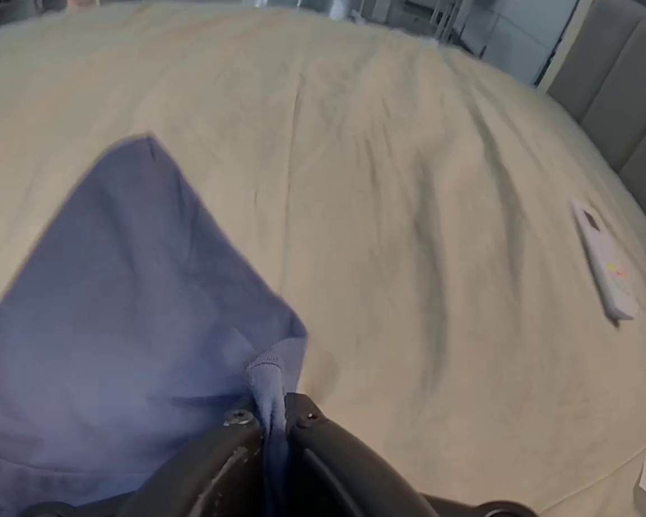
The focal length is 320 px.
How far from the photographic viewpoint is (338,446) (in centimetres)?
7.4

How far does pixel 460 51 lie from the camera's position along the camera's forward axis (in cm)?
60.1

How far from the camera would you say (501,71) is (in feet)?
1.968

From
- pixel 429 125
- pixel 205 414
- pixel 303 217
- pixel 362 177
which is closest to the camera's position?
pixel 205 414

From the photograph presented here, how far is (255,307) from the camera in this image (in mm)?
144

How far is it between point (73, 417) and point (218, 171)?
162 mm

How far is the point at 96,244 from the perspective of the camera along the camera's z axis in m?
0.137

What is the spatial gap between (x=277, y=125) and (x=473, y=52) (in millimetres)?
3535

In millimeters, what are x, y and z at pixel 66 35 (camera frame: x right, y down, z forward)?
(-400, -375, 313)

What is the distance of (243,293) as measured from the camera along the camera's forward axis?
146mm

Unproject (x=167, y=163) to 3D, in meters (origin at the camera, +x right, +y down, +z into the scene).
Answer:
(-0.100, -0.063, 0.184)

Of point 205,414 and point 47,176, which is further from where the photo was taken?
point 47,176

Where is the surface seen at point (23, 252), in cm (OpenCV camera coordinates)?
(-16.8, -0.4, 12.5)

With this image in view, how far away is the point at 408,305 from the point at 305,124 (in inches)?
6.43

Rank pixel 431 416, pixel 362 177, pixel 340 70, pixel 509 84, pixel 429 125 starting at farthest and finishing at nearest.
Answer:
1. pixel 509 84
2. pixel 340 70
3. pixel 429 125
4. pixel 362 177
5. pixel 431 416

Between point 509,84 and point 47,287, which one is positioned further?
point 509,84

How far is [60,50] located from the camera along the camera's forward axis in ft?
0.900

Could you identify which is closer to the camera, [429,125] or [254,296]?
[254,296]

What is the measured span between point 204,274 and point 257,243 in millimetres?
35

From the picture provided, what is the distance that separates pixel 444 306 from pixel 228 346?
0.394 ft

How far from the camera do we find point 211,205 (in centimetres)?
17.5

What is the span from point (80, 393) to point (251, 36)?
1.442 ft

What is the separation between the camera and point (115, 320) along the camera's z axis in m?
0.120
